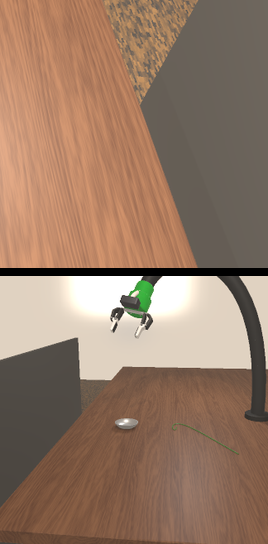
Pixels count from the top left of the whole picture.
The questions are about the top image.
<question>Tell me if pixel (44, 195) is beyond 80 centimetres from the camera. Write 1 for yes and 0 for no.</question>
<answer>0</answer>
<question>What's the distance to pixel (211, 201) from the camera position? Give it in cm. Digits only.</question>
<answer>95.7</answer>
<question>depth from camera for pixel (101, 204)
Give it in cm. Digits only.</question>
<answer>41.8</answer>
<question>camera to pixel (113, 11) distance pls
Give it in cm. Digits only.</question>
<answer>168.9</answer>
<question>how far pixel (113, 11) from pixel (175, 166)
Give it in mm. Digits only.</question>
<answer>899</answer>
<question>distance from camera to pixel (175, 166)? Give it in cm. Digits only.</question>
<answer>110.3</answer>
